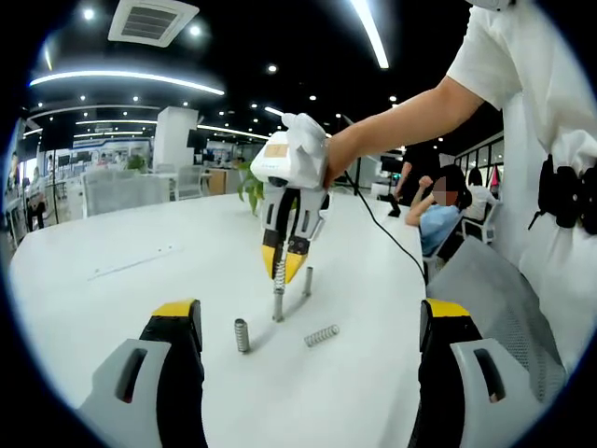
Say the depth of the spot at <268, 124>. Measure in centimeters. It's roughly 569.3 cm from the lens.
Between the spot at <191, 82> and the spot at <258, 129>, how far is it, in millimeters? ~3047 mm
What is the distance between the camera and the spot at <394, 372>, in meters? Maybe 0.181 m.
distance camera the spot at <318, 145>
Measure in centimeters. 18.6 cm, roughly.
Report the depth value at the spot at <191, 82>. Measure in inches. Around 110.6 in.
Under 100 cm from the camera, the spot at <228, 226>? Yes.
